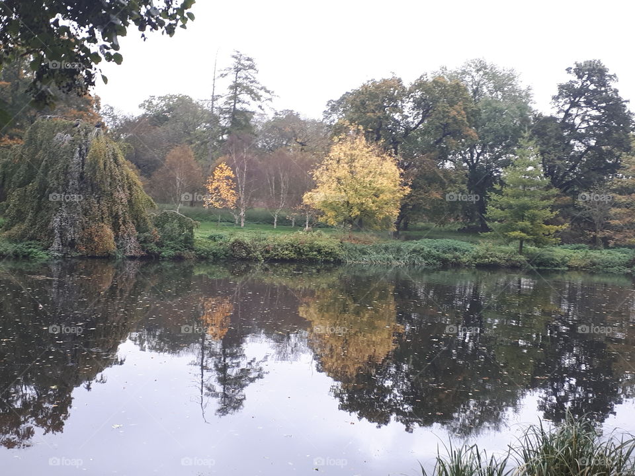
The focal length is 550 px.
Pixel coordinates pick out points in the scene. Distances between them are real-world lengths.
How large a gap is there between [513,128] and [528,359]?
33284mm

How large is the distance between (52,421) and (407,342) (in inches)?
260

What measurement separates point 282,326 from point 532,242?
24.1 meters

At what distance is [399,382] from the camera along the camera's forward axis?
827 cm

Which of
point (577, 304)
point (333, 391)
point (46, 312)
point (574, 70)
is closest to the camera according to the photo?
point (333, 391)

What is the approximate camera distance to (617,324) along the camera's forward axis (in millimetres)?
14367

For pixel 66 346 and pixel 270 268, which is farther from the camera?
pixel 270 268

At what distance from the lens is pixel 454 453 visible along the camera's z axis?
4238 mm

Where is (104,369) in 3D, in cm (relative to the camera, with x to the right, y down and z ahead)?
(-315, 195, 818)

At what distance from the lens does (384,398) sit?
7555 mm

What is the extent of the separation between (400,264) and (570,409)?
20.3m

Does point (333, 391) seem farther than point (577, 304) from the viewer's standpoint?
No

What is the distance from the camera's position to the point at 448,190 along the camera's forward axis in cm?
3616

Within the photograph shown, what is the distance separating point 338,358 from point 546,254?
964 inches

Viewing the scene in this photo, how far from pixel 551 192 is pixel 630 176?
7.21 metres

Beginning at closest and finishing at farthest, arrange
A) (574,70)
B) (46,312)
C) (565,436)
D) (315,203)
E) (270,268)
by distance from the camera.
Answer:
(565,436) < (46,312) < (270,268) < (315,203) < (574,70)

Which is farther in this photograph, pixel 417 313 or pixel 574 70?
pixel 574 70

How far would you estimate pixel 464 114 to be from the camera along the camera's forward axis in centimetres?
3631

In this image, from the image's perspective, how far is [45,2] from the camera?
442cm

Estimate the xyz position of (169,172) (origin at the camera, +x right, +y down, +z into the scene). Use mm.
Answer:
(-10375, -4598, 38625)

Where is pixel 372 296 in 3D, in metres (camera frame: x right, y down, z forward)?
(1.66, 1.76, 16.66)

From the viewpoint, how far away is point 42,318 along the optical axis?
10953 mm

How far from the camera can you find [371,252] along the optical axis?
2798cm
